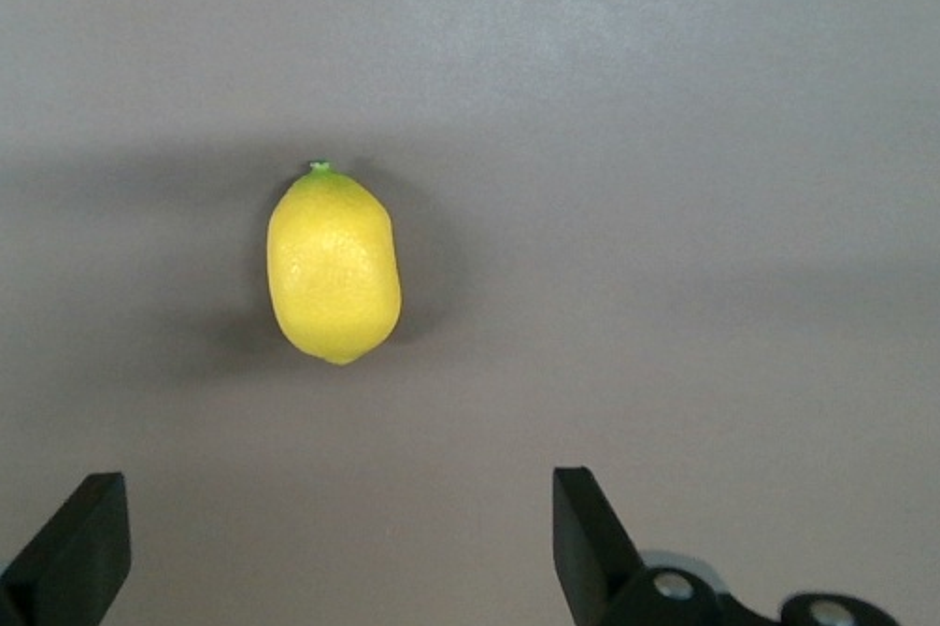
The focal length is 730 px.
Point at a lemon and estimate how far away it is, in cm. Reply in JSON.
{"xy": [333, 264], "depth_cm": 30.7}
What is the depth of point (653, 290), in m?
0.361
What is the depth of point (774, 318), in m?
0.362
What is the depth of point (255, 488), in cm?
38.9
